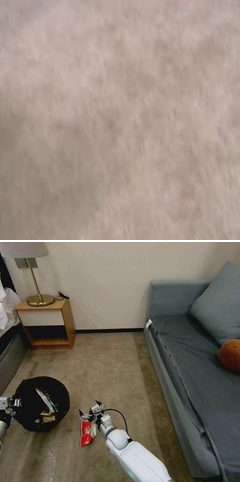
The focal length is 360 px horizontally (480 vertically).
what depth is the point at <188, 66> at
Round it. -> The point at <188, 66> lies at roughly 55 centimeters from the camera.
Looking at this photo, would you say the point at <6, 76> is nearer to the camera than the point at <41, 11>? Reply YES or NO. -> YES
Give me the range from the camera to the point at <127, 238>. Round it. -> From where the picture was taken, the point at <127, 238> is about 33 centimeters away.
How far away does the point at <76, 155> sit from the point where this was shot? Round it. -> The point at <76, 155> has a depth from the camera of 41 centimeters.
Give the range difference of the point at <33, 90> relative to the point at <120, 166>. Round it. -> Along the optical axis, the point at <33, 90> is offset behind the point at <120, 166> by 10 centimeters.
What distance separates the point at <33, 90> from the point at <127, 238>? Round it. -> From the point at <33, 90> to the point at <127, 238> it is 24 centimeters.
